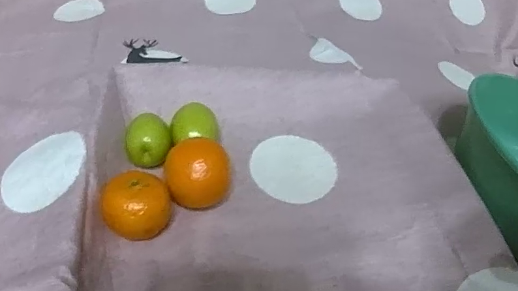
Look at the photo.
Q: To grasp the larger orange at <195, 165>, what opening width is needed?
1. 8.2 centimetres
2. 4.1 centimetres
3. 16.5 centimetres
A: 2
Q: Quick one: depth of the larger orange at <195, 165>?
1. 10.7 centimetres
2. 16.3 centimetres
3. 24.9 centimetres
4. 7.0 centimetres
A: 3
